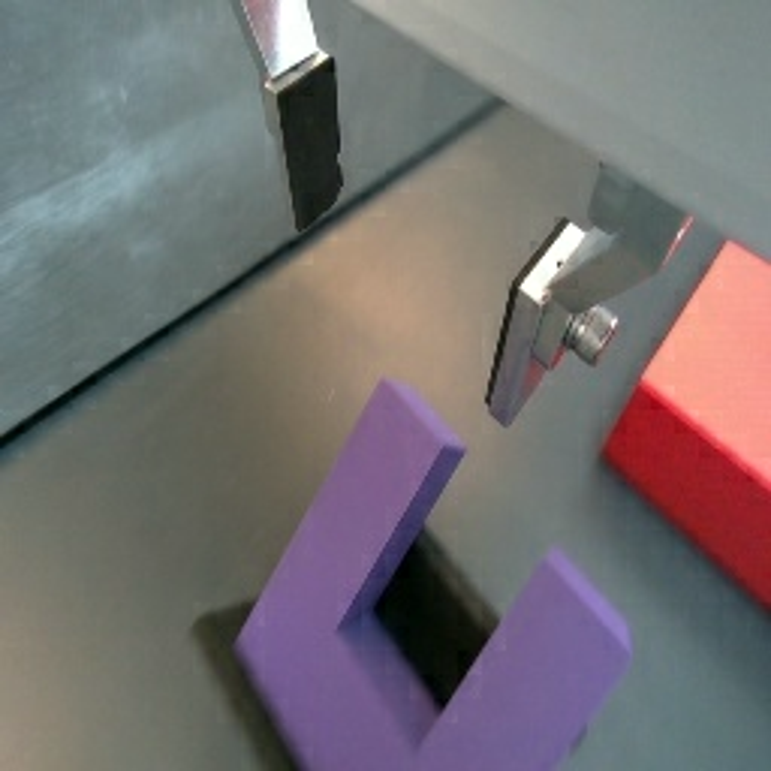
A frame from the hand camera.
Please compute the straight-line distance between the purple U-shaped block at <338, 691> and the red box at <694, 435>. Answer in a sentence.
Measured point to point, the purple U-shaped block at <338, 691> and the red box at <694, 435> are 182 millimeters apart.

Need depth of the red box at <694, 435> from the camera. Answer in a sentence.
The red box at <694, 435> is at a depth of 218 millimeters.

